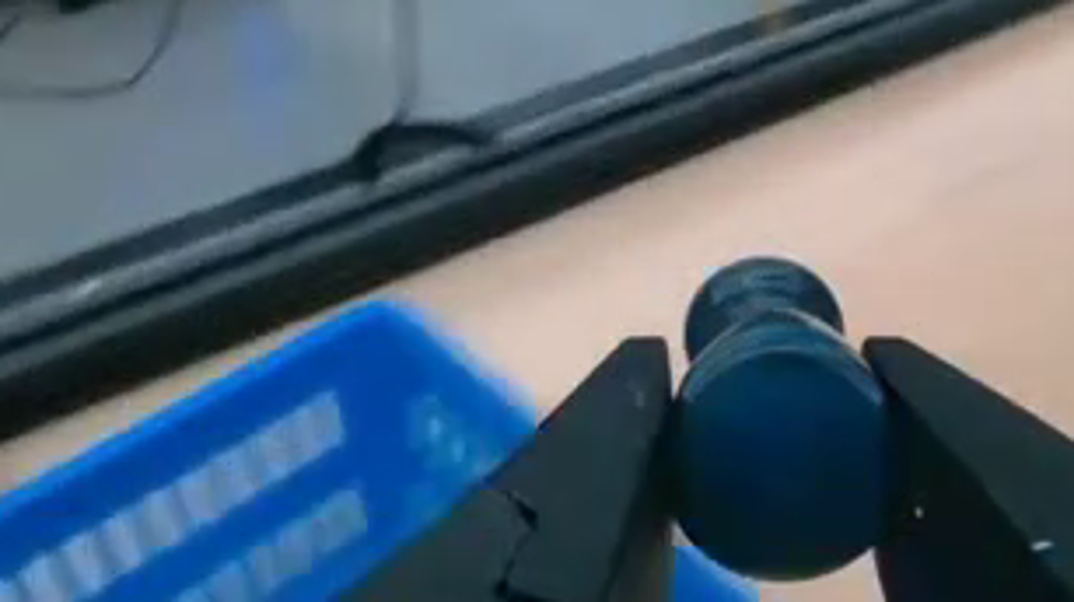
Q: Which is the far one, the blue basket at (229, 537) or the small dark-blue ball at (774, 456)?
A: The blue basket.
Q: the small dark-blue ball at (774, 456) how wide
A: Approximately 1.7 cm.
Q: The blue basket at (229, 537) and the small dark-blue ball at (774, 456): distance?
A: Approximately 16.9 cm.
